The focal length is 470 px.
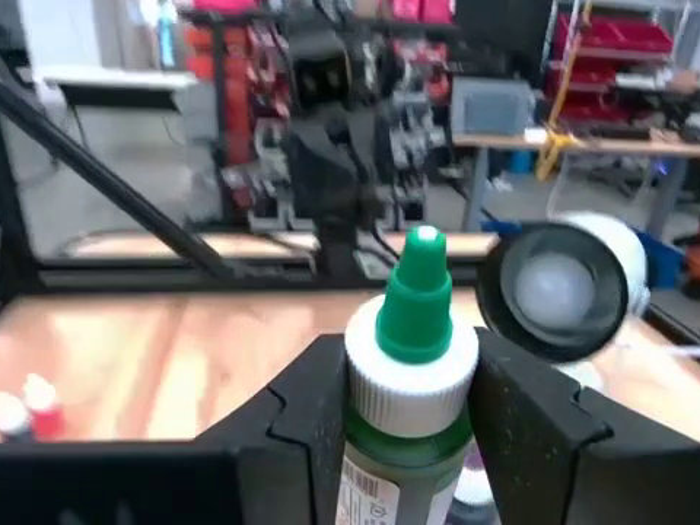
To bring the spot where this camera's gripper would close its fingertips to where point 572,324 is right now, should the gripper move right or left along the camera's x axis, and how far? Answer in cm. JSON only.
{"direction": "right", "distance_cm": 16.0}

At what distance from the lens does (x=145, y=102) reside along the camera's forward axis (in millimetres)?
3644

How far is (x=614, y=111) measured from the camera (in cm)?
372.8

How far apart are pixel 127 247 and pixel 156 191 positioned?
264.7 centimetres

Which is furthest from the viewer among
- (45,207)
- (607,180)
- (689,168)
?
(607,180)

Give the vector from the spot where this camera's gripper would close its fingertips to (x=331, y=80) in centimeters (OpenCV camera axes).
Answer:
(-2.7, -15.6, 24.8)

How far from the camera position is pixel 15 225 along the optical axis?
50.3 centimetres

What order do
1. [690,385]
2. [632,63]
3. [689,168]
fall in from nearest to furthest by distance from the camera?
1. [690,385]
2. [689,168]
3. [632,63]

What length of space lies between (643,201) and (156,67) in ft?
12.828

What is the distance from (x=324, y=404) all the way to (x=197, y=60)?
253.1 cm

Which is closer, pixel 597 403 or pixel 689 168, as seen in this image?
pixel 597 403

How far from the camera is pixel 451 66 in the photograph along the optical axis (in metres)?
2.039

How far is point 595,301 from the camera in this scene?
0.354m

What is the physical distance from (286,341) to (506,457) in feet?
1.372

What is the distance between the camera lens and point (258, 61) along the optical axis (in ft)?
7.115

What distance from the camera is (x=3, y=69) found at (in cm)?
45.2

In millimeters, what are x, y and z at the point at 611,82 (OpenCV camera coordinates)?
(2057, -1415, 3653)

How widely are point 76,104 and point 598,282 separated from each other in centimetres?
427.4

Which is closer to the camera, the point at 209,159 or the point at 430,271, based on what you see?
the point at 430,271

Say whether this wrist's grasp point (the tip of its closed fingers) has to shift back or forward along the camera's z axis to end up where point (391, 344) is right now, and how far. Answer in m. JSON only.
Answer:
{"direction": "back", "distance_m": 0.021}

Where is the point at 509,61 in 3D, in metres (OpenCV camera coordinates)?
(1.397, -1.753, 4.096)

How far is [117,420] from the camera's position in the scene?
1.226ft

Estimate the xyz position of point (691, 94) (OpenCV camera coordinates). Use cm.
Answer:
(234.9, -115.7, 317.5)

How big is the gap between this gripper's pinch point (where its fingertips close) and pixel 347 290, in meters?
0.478

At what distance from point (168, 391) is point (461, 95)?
6.468ft

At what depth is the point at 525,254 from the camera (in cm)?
37.9

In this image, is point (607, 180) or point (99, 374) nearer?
point (99, 374)
